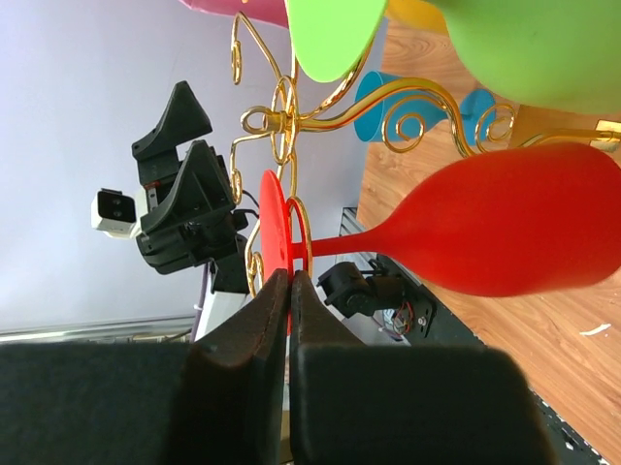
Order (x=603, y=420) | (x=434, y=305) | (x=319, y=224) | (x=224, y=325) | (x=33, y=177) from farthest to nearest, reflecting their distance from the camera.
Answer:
(x=319, y=224), (x=33, y=177), (x=434, y=305), (x=603, y=420), (x=224, y=325)

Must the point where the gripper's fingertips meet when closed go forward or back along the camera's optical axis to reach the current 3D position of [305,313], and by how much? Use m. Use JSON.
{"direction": "back", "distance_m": 0.051}

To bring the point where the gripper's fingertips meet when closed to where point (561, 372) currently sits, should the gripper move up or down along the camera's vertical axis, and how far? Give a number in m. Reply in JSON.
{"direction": "down", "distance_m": 0.135}

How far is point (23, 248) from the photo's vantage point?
771mm

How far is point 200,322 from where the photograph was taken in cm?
58.7

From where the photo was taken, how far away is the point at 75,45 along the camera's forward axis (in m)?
0.66

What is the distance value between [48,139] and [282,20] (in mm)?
492

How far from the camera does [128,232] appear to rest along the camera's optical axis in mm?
433

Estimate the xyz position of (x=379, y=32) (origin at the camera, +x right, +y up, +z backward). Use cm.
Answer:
(14.7, 40.3, -76.3)

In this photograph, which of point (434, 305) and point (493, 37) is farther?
point (434, 305)

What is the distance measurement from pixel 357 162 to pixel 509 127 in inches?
18.96

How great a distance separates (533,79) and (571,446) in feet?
1.39

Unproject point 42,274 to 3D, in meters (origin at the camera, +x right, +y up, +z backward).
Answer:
(-0.572, -0.096, -0.804)

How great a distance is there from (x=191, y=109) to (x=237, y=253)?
0.20 meters

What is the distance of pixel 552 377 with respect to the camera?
16.28 inches

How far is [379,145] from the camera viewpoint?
77.8cm

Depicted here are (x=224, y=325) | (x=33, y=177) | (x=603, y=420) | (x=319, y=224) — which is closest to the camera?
(x=224, y=325)

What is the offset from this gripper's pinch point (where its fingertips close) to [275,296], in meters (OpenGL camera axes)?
(-0.003, 0.000, 0.037)

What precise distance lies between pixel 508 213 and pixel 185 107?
1.208ft

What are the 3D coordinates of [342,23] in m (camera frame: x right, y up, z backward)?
(0.012, 0.070, -0.126)

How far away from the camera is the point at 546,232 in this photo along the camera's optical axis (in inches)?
5.85

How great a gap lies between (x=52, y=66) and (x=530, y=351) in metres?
0.86

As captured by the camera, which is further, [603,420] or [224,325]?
[603,420]

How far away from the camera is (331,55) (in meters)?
0.13

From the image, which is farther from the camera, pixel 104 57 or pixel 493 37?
pixel 104 57

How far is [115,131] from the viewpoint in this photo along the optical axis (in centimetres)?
73.3

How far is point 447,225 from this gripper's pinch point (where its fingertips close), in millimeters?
66
